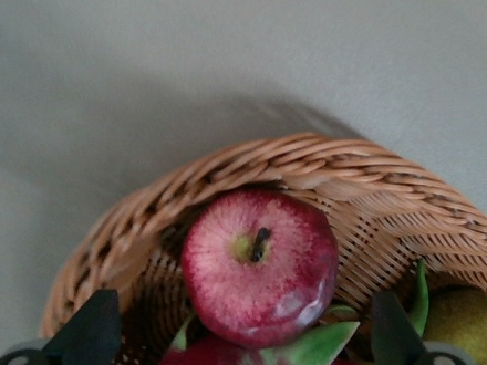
The horizontal direction the basket at column 393, row 215 must move in the image to reach the apple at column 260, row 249 is left.
Horizontally in the image, the apple is, relative to the brownish-green fruit at column 466, row 320, to the left.
best vertical move in the frame to get closer to the basket at column 393, row 215: up
For the basket at column 393, row 215 versus the brownish-green fruit at column 466, row 320 in the camera frame, the vertical direction is up.
The vertical direction in the picture that takes the brownish-green fruit at column 466, row 320 to the apple is up.
